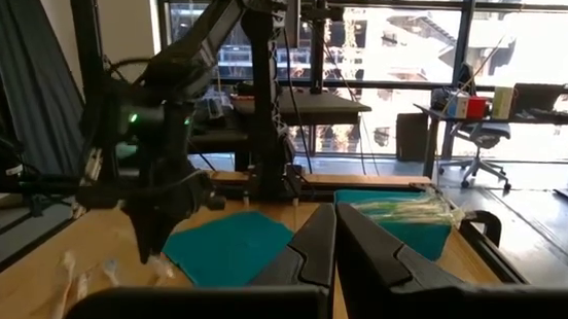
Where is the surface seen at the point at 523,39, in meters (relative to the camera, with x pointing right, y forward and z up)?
(2.440, 3.196, 1.223)

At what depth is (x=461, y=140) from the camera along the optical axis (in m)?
3.404

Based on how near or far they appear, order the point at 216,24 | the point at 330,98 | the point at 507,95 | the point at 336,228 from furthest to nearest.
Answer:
the point at 507,95, the point at 330,98, the point at 216,24, the point at 336,228

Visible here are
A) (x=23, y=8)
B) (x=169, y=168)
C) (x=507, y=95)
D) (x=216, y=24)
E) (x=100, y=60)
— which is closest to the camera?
(x=169, y=168)

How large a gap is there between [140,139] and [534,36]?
160.15 inches

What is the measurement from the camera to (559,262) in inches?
75.42

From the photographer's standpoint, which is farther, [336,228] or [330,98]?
[330,98]

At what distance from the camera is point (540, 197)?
2.821 metres

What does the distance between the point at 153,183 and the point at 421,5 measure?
11.772ft

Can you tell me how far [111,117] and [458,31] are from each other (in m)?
3.720

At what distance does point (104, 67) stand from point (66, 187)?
11.26 inches

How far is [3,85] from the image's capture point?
2.378 metres

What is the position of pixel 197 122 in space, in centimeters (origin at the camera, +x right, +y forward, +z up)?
(-27.6, 108.9, 11.7)

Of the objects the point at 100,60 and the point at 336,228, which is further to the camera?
the point at 100,60

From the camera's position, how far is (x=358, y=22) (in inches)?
132.46

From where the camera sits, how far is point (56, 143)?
9.327 ft

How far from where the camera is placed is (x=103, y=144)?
1.225 ft

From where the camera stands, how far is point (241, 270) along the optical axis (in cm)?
50.0

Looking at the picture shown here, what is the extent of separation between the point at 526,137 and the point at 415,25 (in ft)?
5.515

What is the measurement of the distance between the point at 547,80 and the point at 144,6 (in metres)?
4.155

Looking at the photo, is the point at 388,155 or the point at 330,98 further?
the point at 388,155

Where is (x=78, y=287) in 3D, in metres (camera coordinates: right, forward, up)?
(-0.271, 0.459, -0.170)

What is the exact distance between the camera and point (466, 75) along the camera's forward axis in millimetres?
3158
